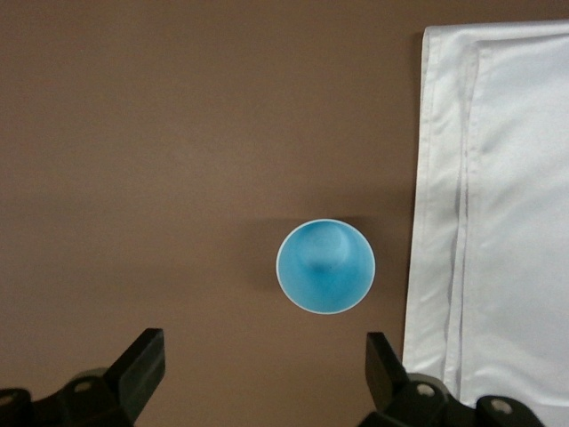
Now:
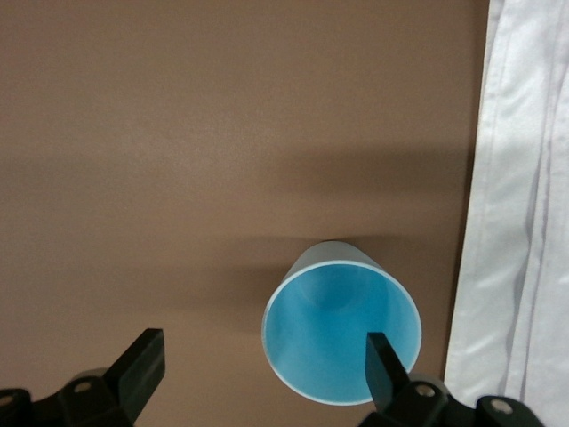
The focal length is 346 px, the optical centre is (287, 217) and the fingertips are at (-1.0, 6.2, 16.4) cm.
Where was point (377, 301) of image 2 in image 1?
[353, 260]
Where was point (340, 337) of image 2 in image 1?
[328, 286]
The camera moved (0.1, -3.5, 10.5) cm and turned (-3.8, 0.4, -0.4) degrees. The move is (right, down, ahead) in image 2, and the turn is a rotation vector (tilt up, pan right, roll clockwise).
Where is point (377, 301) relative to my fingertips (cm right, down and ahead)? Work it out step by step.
Same point in image 1: (353, 260)
Lens distortion: small
With the camera's turn undone = (353, 260) rotated by (3.8, -0.4, 0.4) degrees = (350, 237)
Disparity in y = 237 - 301 = -64 px
Pixels from centre = 237 - 217 = 20 px
Depth = (focal length * move down - pixels from centre * move ahead) / disparity = (346 * (-3.5) - 20 * 10.5) / (-64) = (-1211 - 210) / (-64) = -1421 / (-64) = 22.2 cm
Right of the camera = (x - centre x) * depth / focal length = (377 - 287) * 22.2 / 346 = 5.8 cm
Down from the camera = (y - centre y) * depth / focal length = (301 - 217) * 22.2 / 346 = 5.4 cm
From the fingertips = (right, down, depth) - fingertips = (5.8, 5.4, 22.2) - (-1.0, 6.2, 16.4) = (6.8, -0.8, 5.8) cm
Between the fingers? no
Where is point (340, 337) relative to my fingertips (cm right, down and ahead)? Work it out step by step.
Same point in image 1: (328, 286)
Lens distortion: small
With the camera's turn undone = (328, 286) rotated by (3.8, -0.4, 0.4) degrees = (325, 263)
Disparity in y = 263 - 337 = -74 px
Pixels from centre = 263 - 217 = 46 px
Depth = (focal length * move down - pixels from centre * move ahead) / disparity = (346 * (-3.5) - 46 * 10.5) / (-74) = (-1211 - 483) / (-74) = -1694 / (-74) = 22.9 cm
Right of the camera = (x - centre x) * depth / focal length = (340 - 287) * 22.9 / 346 = 3.5 cm
Down from the camera = (y - centre y) * depth / focal length = (337 - 217) * 22.9 / 346 = 7.9 cm
From the fingertips = (right, down, depth) - fingertips = (3.5, 7.9, 22.9) - (-1.0, 6.2, 16.4) = (4.5, 1.7, 6.5) cm
Between the fingers? no
